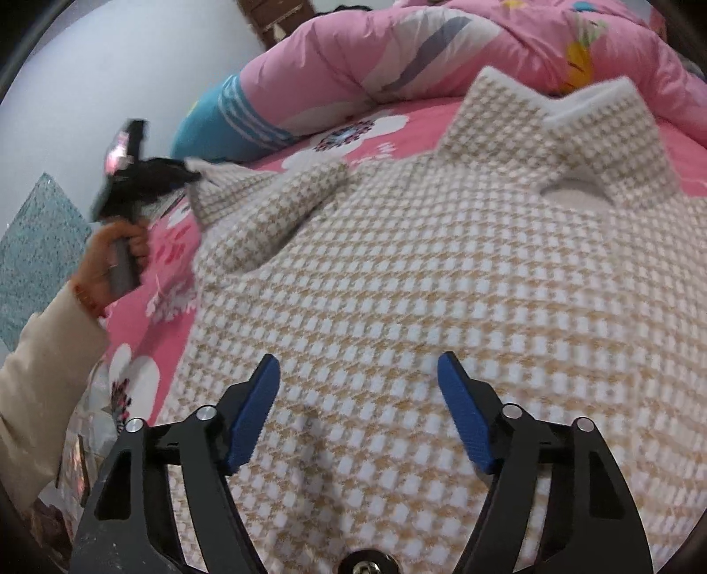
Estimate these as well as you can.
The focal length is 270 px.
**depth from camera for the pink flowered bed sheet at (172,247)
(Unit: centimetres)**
41.7 cm

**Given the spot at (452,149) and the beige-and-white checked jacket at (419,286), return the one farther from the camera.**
The spot at (452,149)

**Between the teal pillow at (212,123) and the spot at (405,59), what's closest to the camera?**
The spot at (405,59)

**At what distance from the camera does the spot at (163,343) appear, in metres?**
0.225 m

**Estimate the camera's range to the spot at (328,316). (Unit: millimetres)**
157 mm

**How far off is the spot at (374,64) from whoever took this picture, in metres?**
0.370 m

